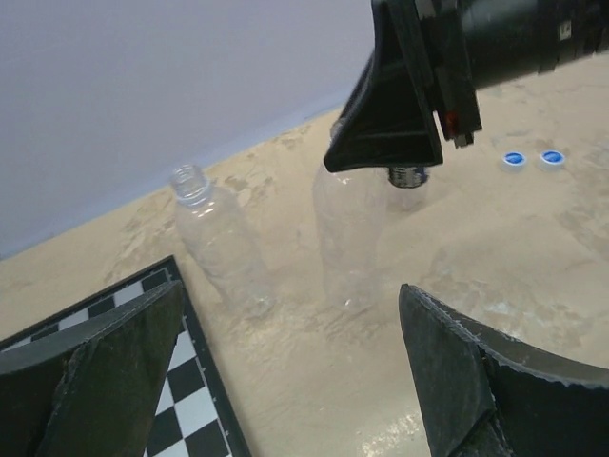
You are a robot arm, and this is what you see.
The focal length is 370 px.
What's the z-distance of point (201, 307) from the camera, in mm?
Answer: ~464 mm
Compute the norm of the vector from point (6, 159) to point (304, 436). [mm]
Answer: ~560 mm
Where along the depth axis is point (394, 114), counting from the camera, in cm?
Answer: ~22 cm
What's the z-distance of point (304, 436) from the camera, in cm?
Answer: ~35 cm
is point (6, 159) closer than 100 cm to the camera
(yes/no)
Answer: yes
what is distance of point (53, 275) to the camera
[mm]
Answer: ~542 mm
